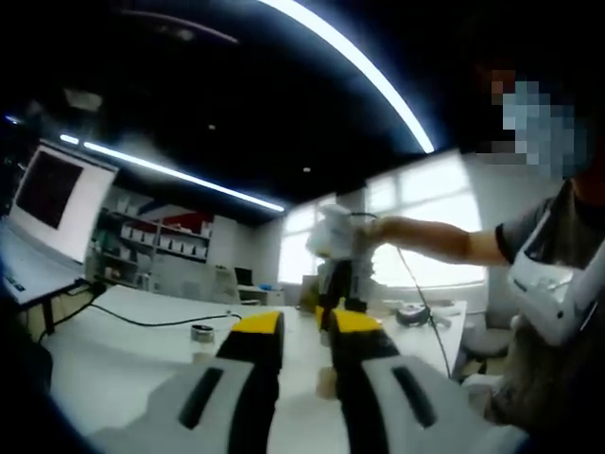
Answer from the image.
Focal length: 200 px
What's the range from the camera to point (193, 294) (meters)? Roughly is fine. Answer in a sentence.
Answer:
The depth is 1.3 m.
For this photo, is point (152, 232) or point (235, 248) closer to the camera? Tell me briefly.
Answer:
Looks like point (152, 232).
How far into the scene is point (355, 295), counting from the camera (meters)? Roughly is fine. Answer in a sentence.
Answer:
That's 0.3 m.
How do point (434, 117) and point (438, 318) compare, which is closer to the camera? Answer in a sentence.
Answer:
Point (438, 318) is the nearer one.
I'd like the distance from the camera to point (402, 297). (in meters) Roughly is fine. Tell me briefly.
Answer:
Maybe 2.2 m.
